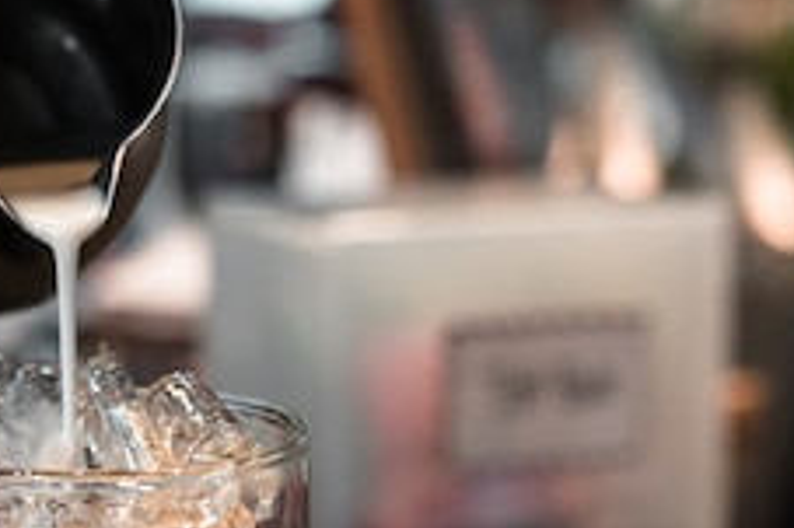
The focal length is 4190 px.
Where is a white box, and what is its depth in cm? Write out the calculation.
Location: (487, 375)
Endpoints: (215, 326), (718, 410)
Apparent size = √((718 - 215)² + (410 - 326)²) = 510 px
Real size ≈ 13.9 cm
Distance from the camera = focal length · real size / apparent size = 4190 · 13.9 / 510 = 114.2 cm
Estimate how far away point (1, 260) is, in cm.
86.8
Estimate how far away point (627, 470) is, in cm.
117.1
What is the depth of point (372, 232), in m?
1.125
